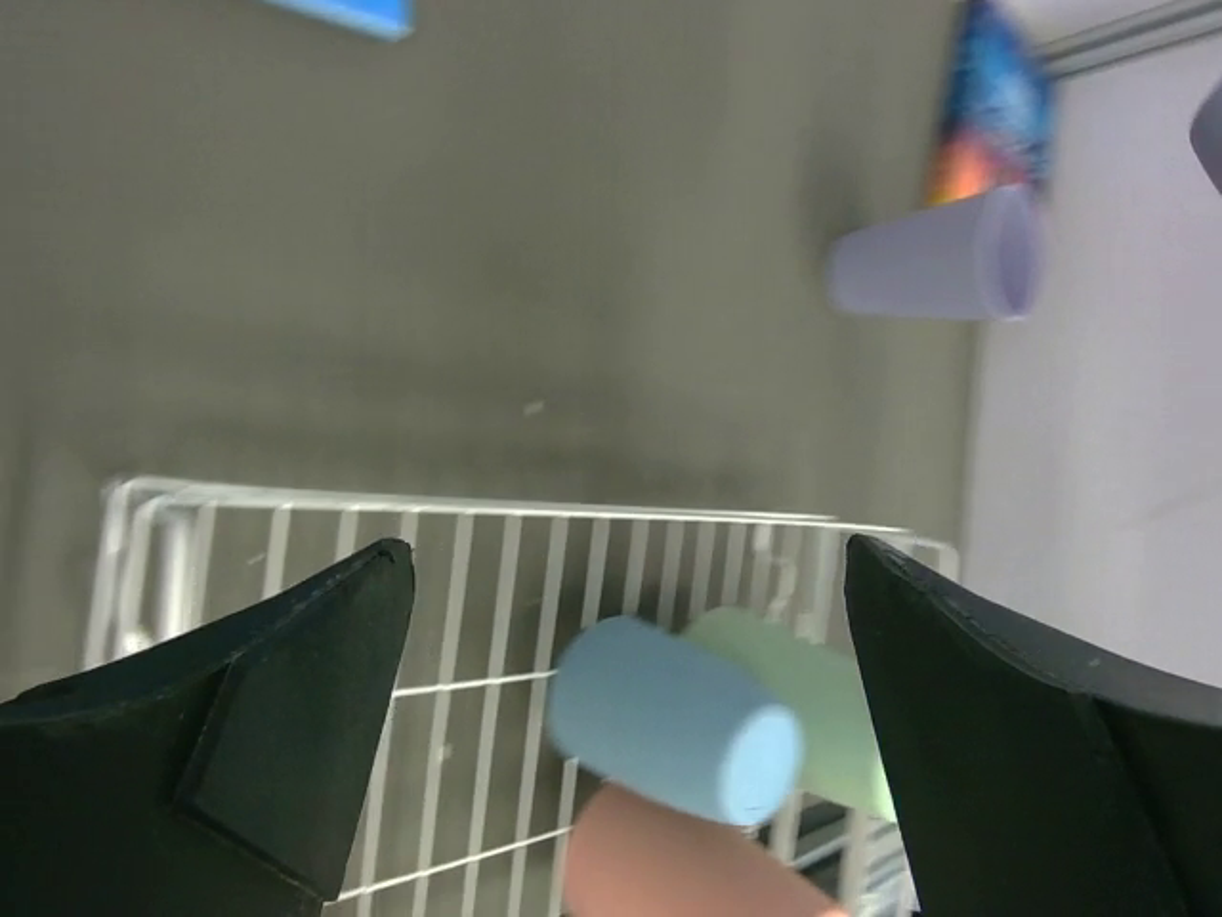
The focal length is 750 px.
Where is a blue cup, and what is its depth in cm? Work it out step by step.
Position in the image: (669, 721)
Endpoints: (557, 668), (795, 781)
Size in the image = sqrt((795 - 557)^2 + (781 - 668)^2) = 263 px
Real size ≈ 12.2 cm
Depth = focal length * real size / size in the image = 750 * 12.2 / 263 = 34.8 cm
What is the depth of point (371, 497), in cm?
34.9
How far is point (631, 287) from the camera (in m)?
0.441
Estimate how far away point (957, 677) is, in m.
0.096
